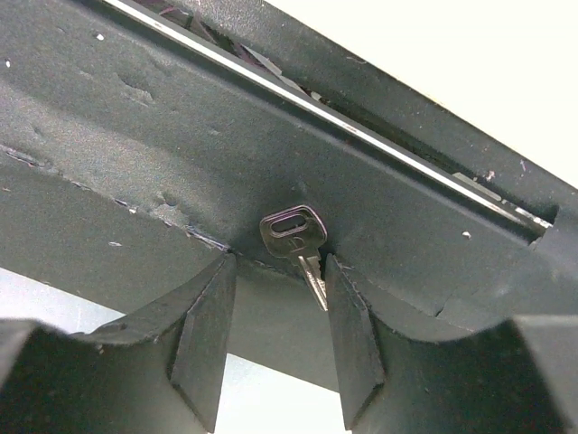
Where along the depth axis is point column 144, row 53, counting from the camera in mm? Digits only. 108
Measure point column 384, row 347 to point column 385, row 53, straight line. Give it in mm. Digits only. 79
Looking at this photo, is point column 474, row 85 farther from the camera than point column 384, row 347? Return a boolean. true
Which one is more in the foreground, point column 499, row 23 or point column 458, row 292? point column 499, row 23
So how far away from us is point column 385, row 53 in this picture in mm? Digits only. 100
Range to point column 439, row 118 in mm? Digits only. 111
